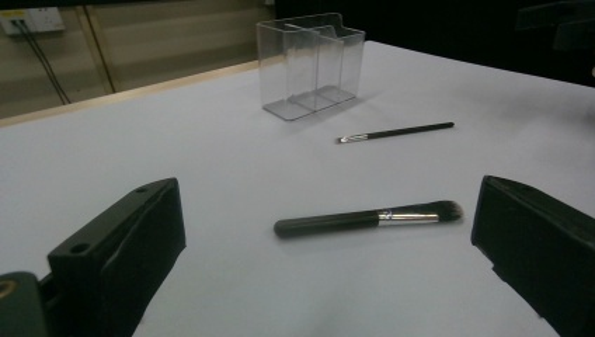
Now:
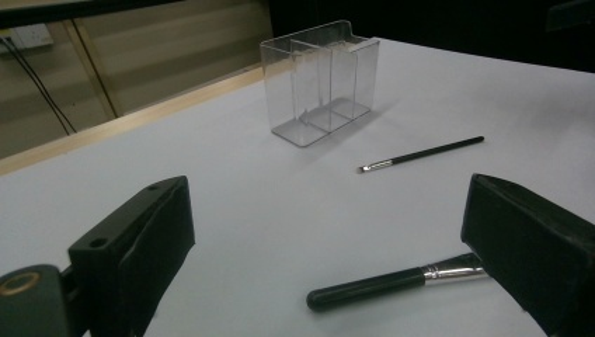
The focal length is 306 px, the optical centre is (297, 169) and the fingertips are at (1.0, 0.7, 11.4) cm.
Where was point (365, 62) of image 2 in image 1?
[352, 52]
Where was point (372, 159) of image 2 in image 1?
[350, 133]
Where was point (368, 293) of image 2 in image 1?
[327, 227]
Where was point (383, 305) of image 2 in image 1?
[340, 237]
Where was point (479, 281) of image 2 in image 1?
[427, 226]
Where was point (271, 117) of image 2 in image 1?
[263, 95]
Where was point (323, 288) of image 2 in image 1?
[288, 219]
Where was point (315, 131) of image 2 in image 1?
[302, 109]
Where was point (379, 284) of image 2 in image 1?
[337, 220]
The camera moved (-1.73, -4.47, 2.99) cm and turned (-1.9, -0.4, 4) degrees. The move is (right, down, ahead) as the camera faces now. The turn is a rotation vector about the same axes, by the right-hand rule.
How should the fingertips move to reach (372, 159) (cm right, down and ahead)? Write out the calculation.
In image 1: (350, 133)
Lens distortion: small
Without the rotation = (350, 133) rotated by (1.9, 0.4, -4) degrees = (349, 119)
Parallax in y = 119 − 159 = -40 px
Pixels from centre = 119 − 169 = -50 px
Depth = (focal length × move down − pixels from centre × move ahead) ÷ parallax = (306 × (-4.47) − (-50) × 2.99) ÷ (-40) = (-1367.82 − (-149.5)) ÷ (-40) = -1218.32 ÷ (-40) = 30.5 cm
Right of the camera = (x − centre x) × depth ÷ focal length = (372 − 297) × 30.5 ÷ 306 = 7.5 cm
Down from the camera = (y − centre y) × depth ÷ focal length = (159 − 169) × 30.5 ÷ 306 = -1.0 cm
From the fingertips = (right, down, depth) − fingertips = (7.5, -1.0, 30.5) − (1.0, 0.7, 11.4) = (6.5, -1.7, 19.1) cm
Is that point where the fingertips would close? no
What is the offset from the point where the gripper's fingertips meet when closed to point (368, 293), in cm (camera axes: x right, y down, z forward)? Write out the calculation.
In image 1: (327, 227)
Lens distortion: small
Without the rotation = (327, 227) rotated by (1.9, 0.4, -4) degrees = (333, 214)
Parallax in y = 214 − 293 = -79 px
Pixels from centre = 214 − 169 = 45 px
Depth = (focal length × move down − pixels from centre × move ahead) ÷ parallax = (306 × (-4.47) − 45 × 2.99) ÷ (-79) = (-1367.82 − 134.55) ÷ (-79) = -1502.37 ÷ (-79) = 19.0 cm
Right of the camera = (x − centre x) × depth ÷ focal length = (368 − 297) × 19.0 ÷ 306 = 4.4 cm
Down from the camera = (y − centre y) × depth ÷ focal length = (293 − 169) × 19.0 ÷ 306 = 7.7 cm
From the fingertips = (right, down, depth) − fingertips = (4.4, 7.7, 19.0) − (1.0, 0.7, 11.4) = (3.4, 7.0, 7.6) cm
Is that point where the fingertips would close? no
